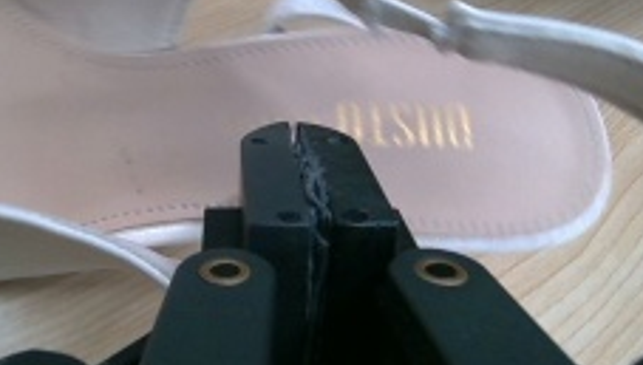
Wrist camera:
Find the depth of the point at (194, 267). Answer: 75mm
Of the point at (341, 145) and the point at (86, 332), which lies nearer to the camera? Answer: The point at (341, 145)
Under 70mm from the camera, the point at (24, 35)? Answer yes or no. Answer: No
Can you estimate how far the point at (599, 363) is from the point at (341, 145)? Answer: 151mm
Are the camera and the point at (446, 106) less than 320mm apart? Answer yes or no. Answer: Yes
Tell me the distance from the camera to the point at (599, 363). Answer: 219mm
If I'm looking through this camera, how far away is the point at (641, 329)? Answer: 232mm
